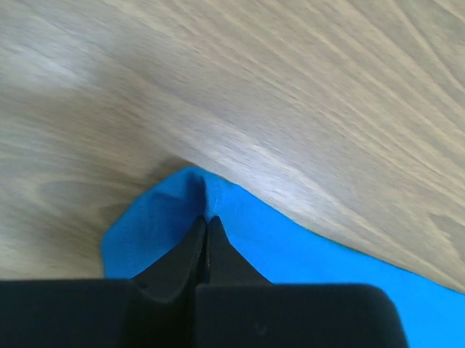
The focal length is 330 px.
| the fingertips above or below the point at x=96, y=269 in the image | above |
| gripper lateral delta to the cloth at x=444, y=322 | right 17.4 centimetres |
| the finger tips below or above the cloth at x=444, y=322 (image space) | above |
